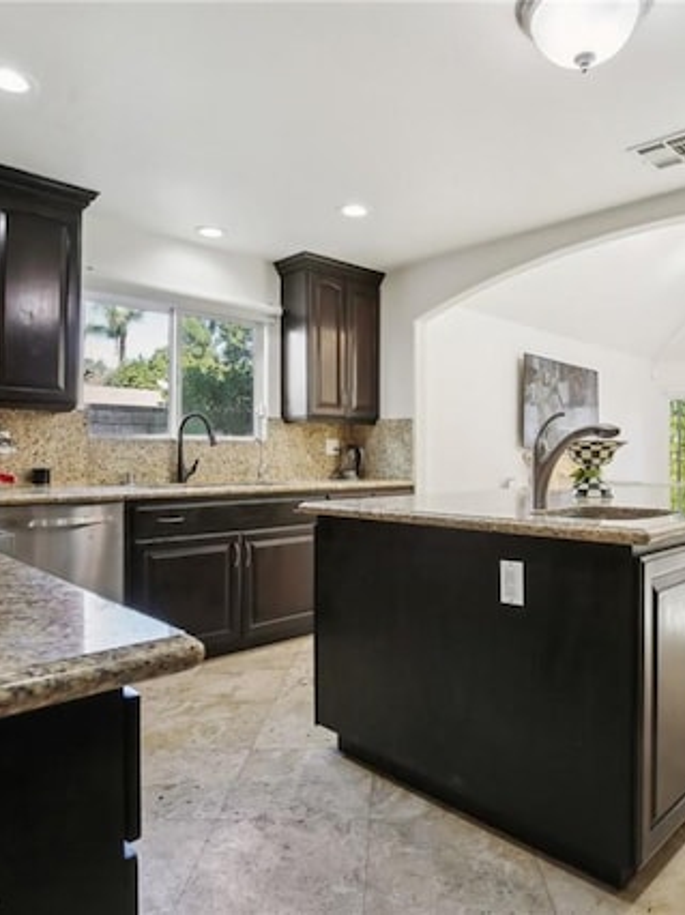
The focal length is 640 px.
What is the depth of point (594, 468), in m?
2.572
